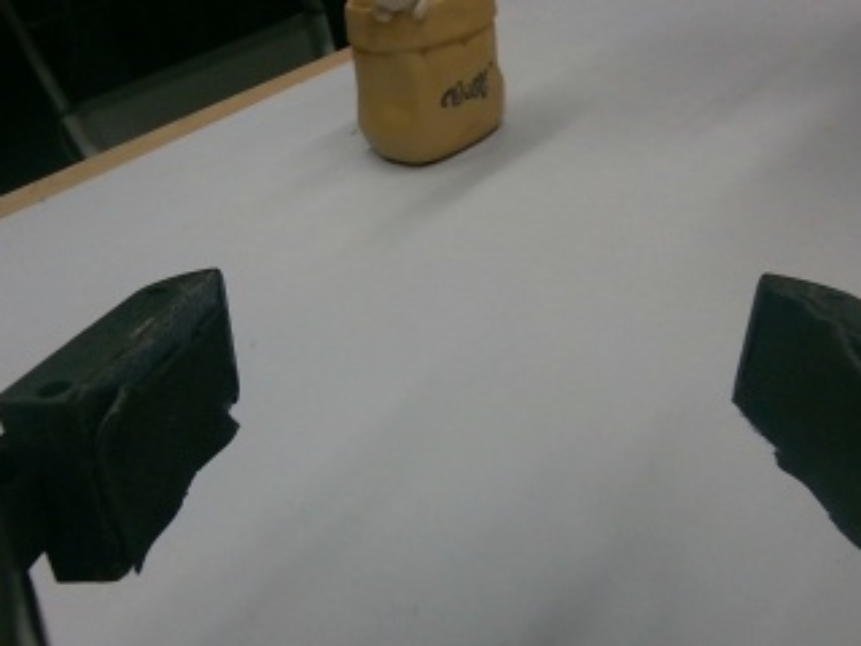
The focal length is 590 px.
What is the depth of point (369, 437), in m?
0.187
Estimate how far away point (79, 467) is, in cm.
6.4
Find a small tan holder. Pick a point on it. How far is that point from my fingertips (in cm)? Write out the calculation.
Where the fingertips would meet: pixel (498, 333), depth ≈ 11.2 cm
Small tan holder: pixel (423, 82), depth ≈ 28.9 cm
Forward = object depth - fingertip depth = 28.9 - 11.2 = 17.7 cm
Right of the fingertips ≈ -2.1 cm
Down from the fingertips ≈ -12.2 cm
Distance = √(forward² + right² + down²) = √(17.7² + (-2.1)² + (-12.2)²) = 21.6 cm
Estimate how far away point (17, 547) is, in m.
0.063
